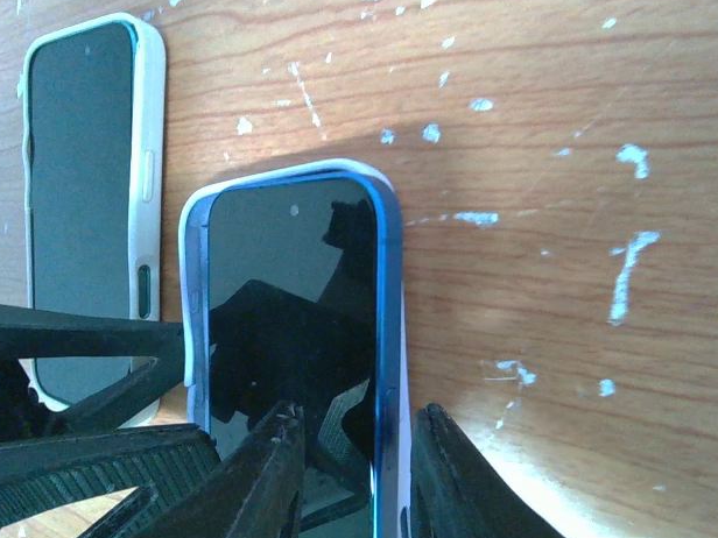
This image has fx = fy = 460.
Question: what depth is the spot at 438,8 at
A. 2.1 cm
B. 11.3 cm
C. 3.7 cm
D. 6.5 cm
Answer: B

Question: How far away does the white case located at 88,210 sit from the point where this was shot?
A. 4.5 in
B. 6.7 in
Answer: B

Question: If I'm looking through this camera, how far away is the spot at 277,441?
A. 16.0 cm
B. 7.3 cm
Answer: B

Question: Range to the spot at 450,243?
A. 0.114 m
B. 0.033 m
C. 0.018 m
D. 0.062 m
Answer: A

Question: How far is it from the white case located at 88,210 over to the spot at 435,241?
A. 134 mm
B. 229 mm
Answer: A

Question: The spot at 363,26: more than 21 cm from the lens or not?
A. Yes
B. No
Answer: B

